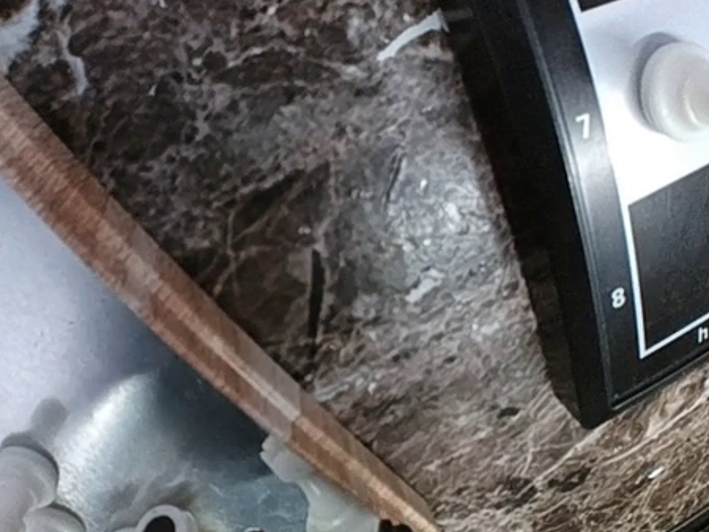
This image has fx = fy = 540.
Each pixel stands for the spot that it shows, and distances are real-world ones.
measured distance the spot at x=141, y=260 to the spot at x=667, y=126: 8.3 centimetres.
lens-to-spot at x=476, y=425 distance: 11.5 centimetres.
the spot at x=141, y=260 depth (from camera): 7.5 centimetres.
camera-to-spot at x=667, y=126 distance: 7.3 centimetres.
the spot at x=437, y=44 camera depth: 8.2 centimetres.
